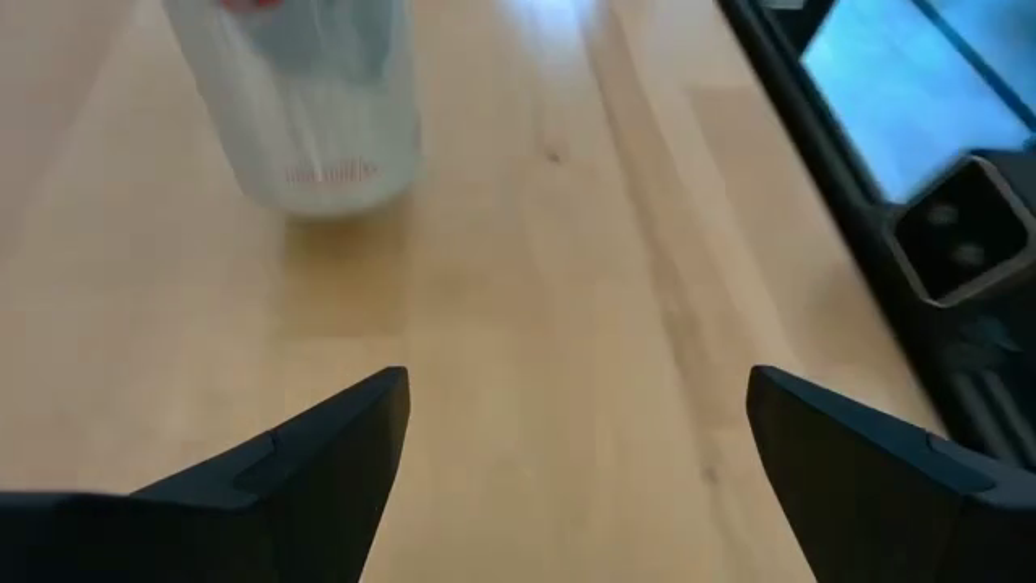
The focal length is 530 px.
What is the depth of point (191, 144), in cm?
22.3
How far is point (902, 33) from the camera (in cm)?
189.7
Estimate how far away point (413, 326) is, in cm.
18.9
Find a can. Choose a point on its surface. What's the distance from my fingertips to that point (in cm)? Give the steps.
Where the fingertips would meet: pixel (571, 388), depth ~ 11.0 cm
Can: pixel (308, 106), depth ~ 15.2 cm
Ahead = object depth - fingertip depth = 15.2 - 11.0 = 4.2 cm
Right of the fingertips ~ -7.3 cm
Down from the fingertips ~ -7.5 cm
Total distance = sqrt(ahead**2 + right**2 + down**2) = sqrt(4.2**2 + (-7.3)**2 + (-7.5)**2) = 11.3 cm
